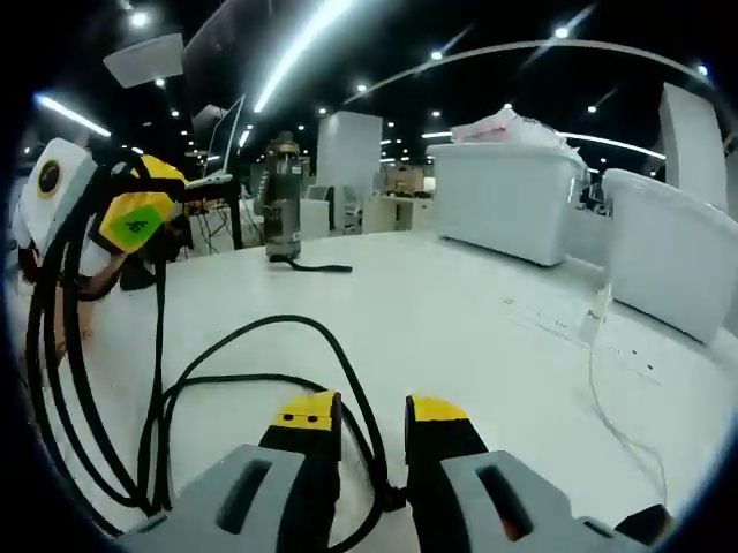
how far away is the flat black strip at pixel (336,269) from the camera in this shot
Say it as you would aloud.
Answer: forty centimetres
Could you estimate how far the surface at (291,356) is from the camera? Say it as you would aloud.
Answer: nineteen centimetres
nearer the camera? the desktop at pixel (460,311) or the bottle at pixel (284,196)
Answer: the desktop
